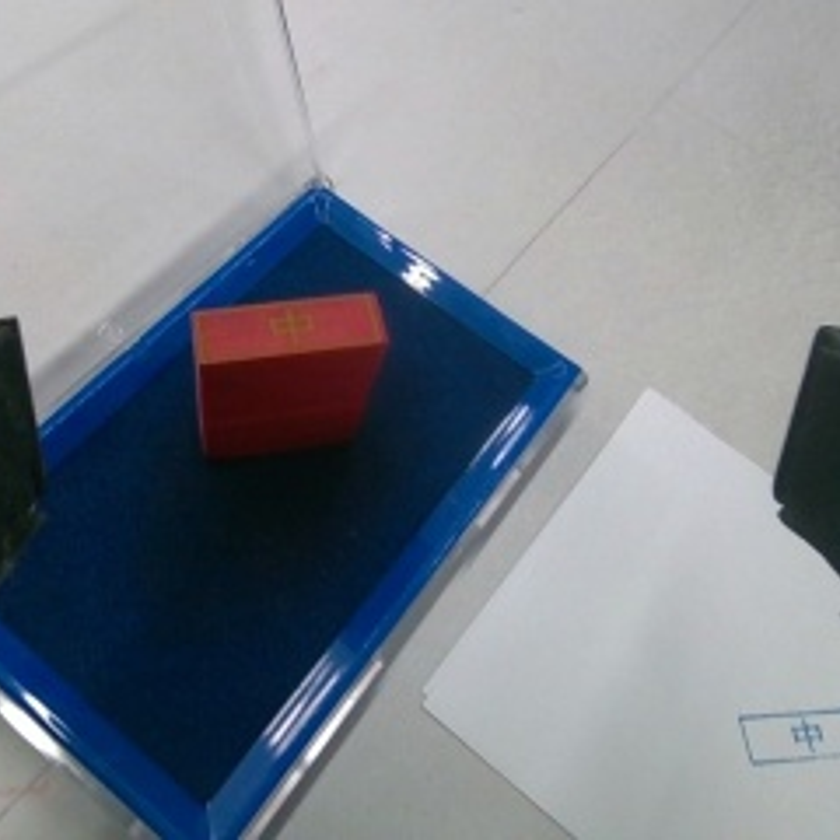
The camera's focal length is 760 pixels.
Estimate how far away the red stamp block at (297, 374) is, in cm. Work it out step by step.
True size ≈ 3.2 cm
Edge pixels: (197, 386), (378, 366)
Apparent size = √((378 − 197)² + (386 − 366)²) = 182 px
Depth = focal length × true size ÷ apparent size = 760 × 3.2 ÷ 182 = 13.4 cm
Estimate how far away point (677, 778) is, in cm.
16.0
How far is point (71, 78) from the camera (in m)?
0.221
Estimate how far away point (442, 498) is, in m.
0.165
